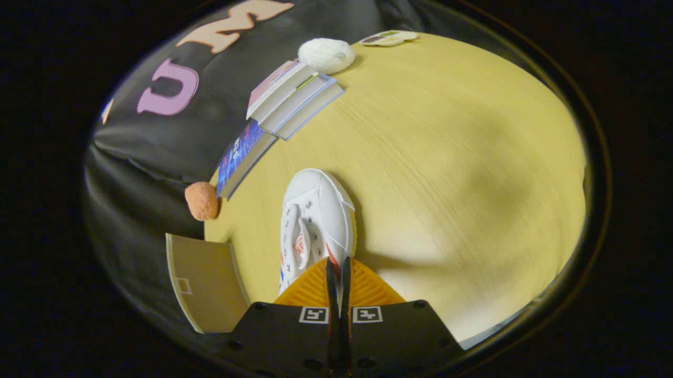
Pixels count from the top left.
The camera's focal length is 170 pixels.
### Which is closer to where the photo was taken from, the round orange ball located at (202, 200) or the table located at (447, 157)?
The table.

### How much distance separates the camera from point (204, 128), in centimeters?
51.8 centimeters.

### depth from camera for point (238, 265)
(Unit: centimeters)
32.3 centimeters.

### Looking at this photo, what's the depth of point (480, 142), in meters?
0.133 meters.

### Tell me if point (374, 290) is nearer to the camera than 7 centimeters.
No.

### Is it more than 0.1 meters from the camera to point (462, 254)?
Yes.

